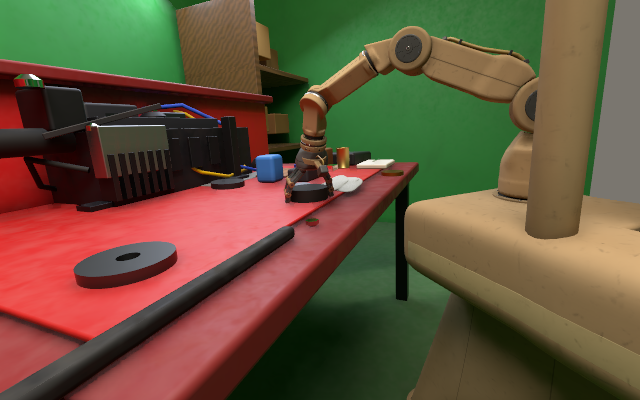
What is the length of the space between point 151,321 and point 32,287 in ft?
0.723

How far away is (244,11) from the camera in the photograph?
7.073ft

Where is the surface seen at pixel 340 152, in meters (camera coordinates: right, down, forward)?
(0.089, -0.206, 1.360)

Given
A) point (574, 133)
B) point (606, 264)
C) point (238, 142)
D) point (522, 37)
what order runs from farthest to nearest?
point (522, 37) → point (238, 142) → point (574, 133) → point (606, 264)

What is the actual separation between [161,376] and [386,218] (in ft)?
9.424

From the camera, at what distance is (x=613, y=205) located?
459 millimetres

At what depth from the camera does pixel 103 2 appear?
193.2cm

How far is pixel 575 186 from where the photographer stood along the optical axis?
0.339 meters

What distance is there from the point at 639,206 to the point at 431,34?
251.7cm

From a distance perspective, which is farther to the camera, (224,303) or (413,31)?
(413,31)

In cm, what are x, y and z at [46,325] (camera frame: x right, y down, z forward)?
(-27.0, 12.4, 30.9)

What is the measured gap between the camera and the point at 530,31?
89.49 inches

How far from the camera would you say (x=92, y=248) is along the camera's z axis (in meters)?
0.519

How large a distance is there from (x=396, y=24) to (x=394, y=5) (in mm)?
146

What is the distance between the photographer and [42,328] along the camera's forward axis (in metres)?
0.321

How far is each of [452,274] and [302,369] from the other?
0.953 m

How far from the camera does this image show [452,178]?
2.701 metres

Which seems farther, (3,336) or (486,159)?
(486,159)

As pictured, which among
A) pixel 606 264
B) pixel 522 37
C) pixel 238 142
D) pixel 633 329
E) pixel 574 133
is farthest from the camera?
pixel 522 37

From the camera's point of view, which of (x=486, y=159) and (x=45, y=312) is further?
(x=486, y=159)

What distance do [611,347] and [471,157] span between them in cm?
256.2

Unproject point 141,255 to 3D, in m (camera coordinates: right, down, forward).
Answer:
(-0.245, 0.076, 0.430)

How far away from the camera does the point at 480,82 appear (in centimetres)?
50.9
